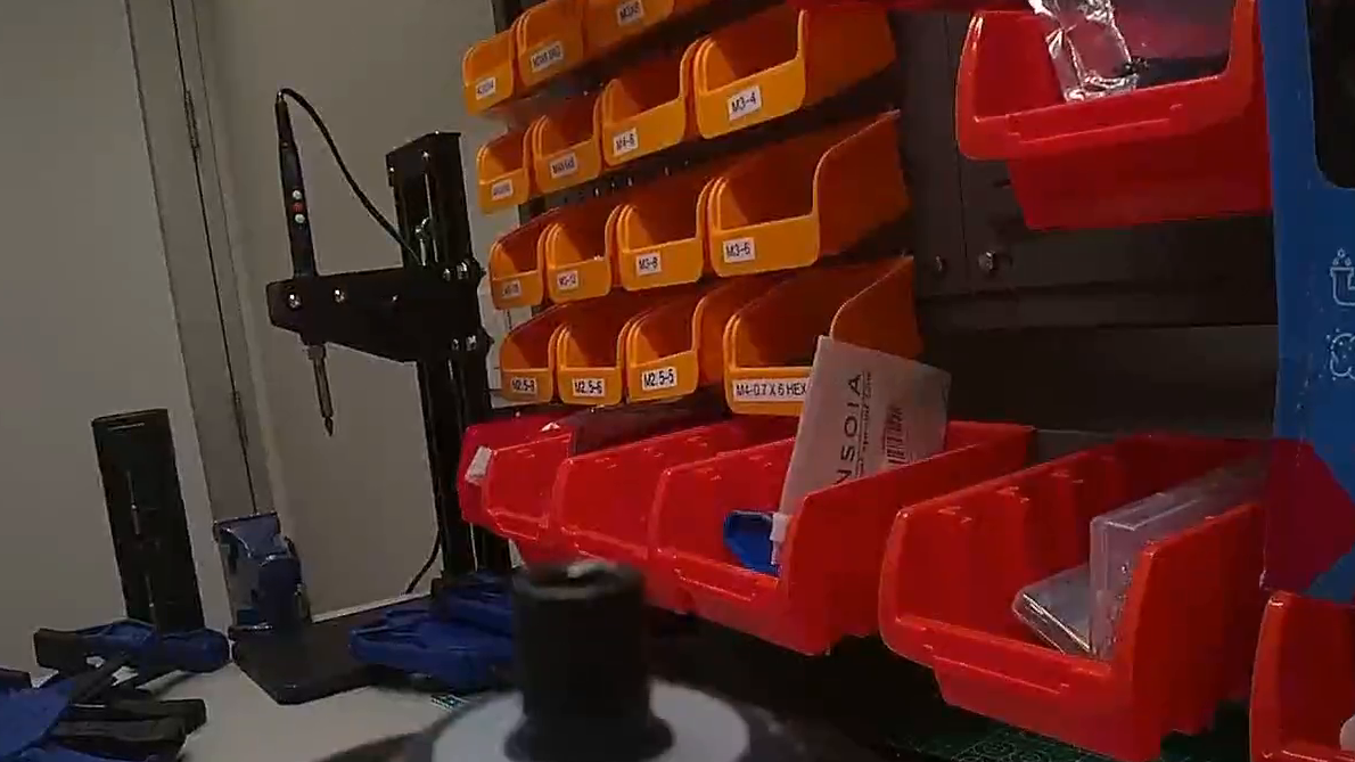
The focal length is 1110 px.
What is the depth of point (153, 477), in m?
0.84
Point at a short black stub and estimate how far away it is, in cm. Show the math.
Position in the image: (572, 647)
Endpoints: (516, 666), (649, 664)
Size in pixels = sqrt((649 - 516)^2 + (666 - 664)^2) = 133 px
Physical size: about 1.1 cm
Distance = focal length * physical size / size in pixels = 1110 * 1.1 / 133 = 9.2 cm
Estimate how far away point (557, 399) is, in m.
0.82
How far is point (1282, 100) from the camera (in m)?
0.21
